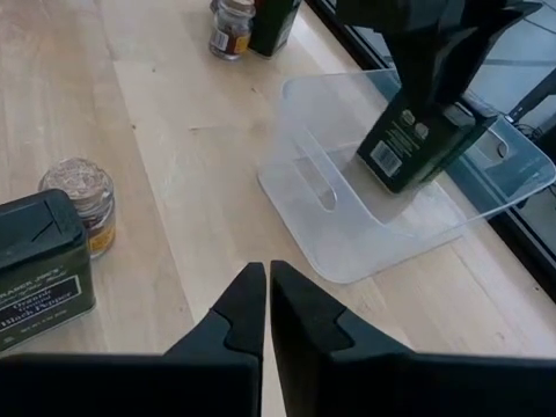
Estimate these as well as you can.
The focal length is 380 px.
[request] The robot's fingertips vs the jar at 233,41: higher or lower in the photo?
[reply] lower
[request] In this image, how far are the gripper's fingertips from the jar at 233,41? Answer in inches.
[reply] 13.7 inches
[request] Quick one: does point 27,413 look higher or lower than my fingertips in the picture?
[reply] lower
